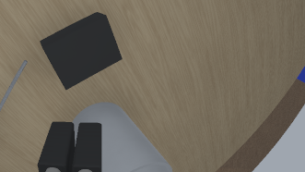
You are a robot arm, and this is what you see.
**Question:** The block at (82,49) and pixel (182,67): which of them is farther from the lens?
**Answer:** That would be pixel (182,67).

**Question:** Tell me if pixel (279,4) is nearer to the camera than 0.82m.
**Answer:** Yes

**Question:** Estimate how far from the lens pixel (188,164) is.
**Answer:** Depth: 0.424m.

**Question:** Distance of the mug at (125,160) from the lens?
**Answer:** Around 0.167m.

